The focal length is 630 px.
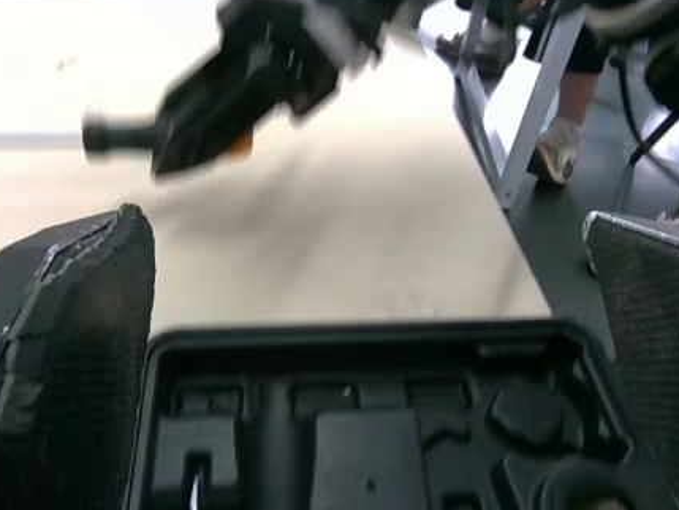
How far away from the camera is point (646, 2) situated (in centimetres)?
32.1

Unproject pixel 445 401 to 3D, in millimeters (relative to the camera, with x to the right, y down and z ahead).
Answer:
(46, 64, 271)

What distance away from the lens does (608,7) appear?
0.328 m

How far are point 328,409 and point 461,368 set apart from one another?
0.214ft

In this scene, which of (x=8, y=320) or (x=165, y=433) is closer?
(x=8, y=320)

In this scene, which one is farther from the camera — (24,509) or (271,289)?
(271,289)

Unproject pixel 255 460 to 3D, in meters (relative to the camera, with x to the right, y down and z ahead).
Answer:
(-0.033, 0.081, 0.243)

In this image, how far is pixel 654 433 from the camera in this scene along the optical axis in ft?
0.269

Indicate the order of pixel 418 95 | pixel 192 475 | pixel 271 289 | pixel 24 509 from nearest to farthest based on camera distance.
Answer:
pixel 24 509
pixel 192 475
pixel 271 289
pixel 418 95

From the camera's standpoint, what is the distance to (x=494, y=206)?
0.407 meters

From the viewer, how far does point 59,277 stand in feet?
0.219

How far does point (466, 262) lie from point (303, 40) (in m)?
0.153

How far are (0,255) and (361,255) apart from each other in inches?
11.48

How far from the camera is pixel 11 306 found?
63 mm

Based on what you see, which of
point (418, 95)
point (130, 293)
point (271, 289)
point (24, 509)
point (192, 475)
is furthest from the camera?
point (418, 95)

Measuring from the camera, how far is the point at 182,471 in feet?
0.751

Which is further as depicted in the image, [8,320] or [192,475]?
[192,475]

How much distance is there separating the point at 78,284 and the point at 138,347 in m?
0.024

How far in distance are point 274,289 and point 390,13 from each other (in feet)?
0.485

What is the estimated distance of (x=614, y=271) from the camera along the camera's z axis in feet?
0.309

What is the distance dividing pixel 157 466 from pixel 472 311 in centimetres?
17.5

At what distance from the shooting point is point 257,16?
28.3 centimetres

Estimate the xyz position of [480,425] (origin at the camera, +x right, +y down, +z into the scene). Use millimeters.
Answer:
(59, 72, 260)
